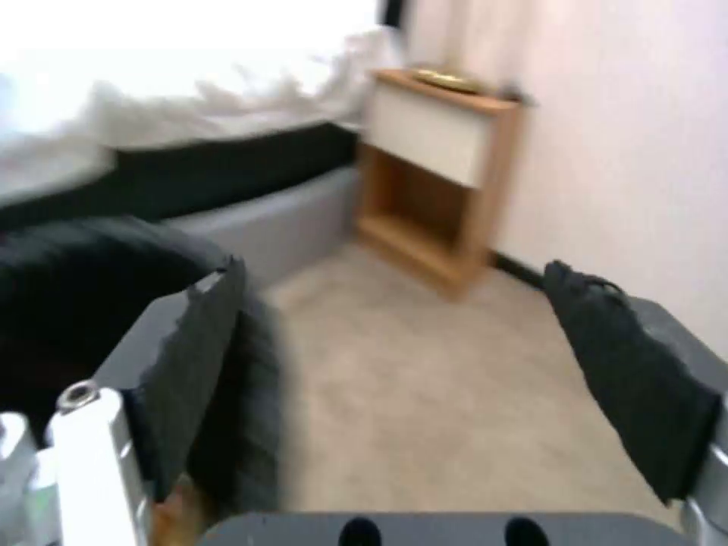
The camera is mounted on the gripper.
Input: Compare the depth of the point at (428, 444) and the point at (551, 346); which is closer to the camera?
Output: point at (428, 444)
Input: Compare the depth of the point at (330, 426) and the point at (549, 155); which is closer to the camera?
Output: point at (330, 426)
Input: Compare the depth of the point at (327, 159) and the point at (188, 64); which is closer to the camera?
Output: point at (188, 64)
